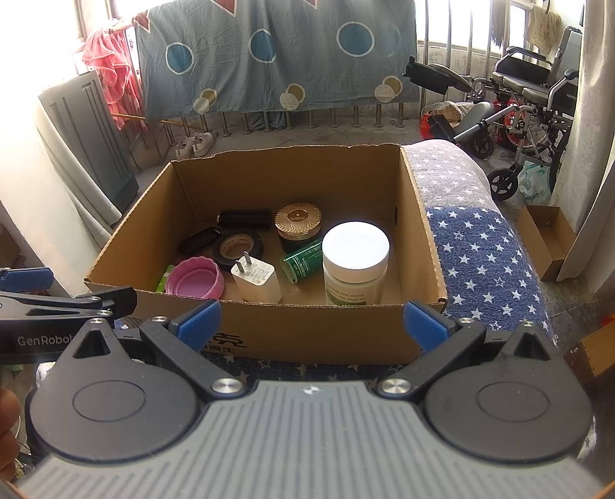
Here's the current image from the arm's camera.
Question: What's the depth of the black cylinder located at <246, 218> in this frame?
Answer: 15.3 in

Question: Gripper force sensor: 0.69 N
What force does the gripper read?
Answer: The gripper force sensor reads 0.69 N.

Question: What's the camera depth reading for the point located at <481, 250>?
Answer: 13.6 in

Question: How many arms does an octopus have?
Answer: Eight arms

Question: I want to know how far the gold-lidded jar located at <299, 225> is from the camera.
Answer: 13.7 in

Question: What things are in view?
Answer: There are cardboard boxes, a white tub, a gold-lidded jar, a roll of black tape, a white plug, a pink round item, hanging cloths, shoes, a wheelchair and a gripper.

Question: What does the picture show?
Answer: A robot gripper is in front of an open cardboard box of small household items, with hanging laundry and a wheelchair behind it.

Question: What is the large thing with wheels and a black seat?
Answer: It is a wheelchair.

